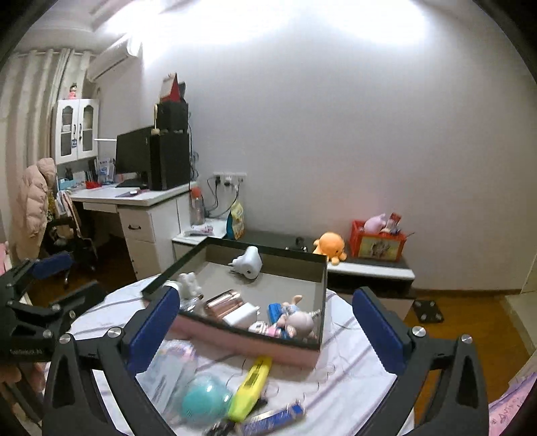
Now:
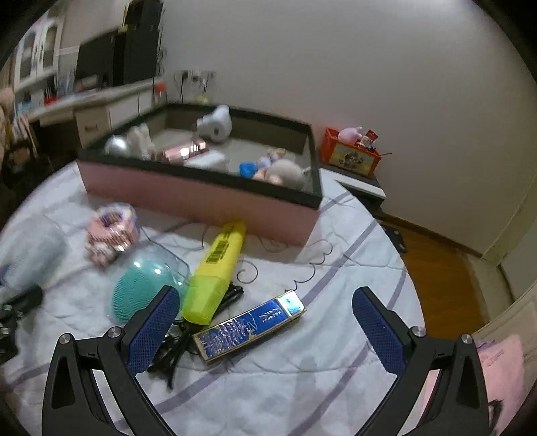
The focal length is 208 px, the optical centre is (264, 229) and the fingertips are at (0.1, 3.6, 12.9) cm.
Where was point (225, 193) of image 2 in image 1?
[256, 342]
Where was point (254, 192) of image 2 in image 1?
[276, 342]
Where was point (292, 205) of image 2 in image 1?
[301, 349]
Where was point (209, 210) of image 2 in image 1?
[246, 348]
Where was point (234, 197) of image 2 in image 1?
[262, 344]
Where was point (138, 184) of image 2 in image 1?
[194, 328]
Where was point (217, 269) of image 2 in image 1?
[250, 391]
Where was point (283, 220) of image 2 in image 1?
[296, 356]
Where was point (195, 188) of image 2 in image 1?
[235, 337]
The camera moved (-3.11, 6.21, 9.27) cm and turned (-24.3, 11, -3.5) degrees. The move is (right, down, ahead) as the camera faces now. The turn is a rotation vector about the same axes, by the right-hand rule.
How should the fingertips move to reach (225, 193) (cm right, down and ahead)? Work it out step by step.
Match in image 1: (256, 342)
Lens distortion: too large to triangulate
Estimated depth ≈ 16.7 cm
Right of the camera ≈ -3.2 cm
Down from the camera ≈ -3.1 cm
Offset = (right, down, depth) - fingertips = (-3.2, -3.1, 16.7) - (0.1, 3.6, 12.9) = (-3.3, -6.7, 3.8) cm
Is that point where the fingertips would close? no
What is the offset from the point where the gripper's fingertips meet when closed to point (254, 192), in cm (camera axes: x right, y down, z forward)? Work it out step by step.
Match in image 1: (276, 342)
Lens distortion: too large to triangulate
Estimated depth ≈ 16.4 cm
Right of the camera = (x - centre x) * depth / focal length = (254 - 264) * 16.4 / 208 = -0.8 cm
Down from the camera = (y - centre y) * depth / focal length = (192 - 229) * 16.4 / 208 = -2.9 cm
Offset = (right, down, depth) - fingertips = (-0.8, -2.9, 16.4) - (0.1, 3.6, 12.9) = (-0.9, -6.5, 3.5) cm
Is that point where the fingertips would close? no
